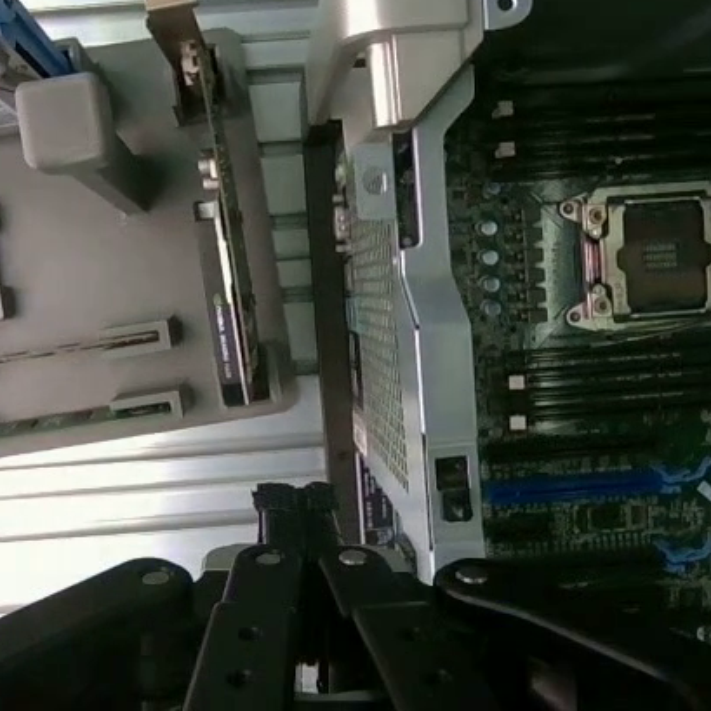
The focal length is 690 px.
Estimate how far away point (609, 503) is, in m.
0.359
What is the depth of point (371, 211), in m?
0.219
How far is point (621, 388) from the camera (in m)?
0.356
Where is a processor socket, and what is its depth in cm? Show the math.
Position in the image: (661, 251)
Opposite edges: (655, 185), (664, 326)
Span in the image = sqrt((664 - 655)^2 + (326 - 185)^2) = 141 px
True span ≈ 7.3 cm
Depth = focal length * true span / span in the image = 690 * 7.3 / 141 = 35.7 cm
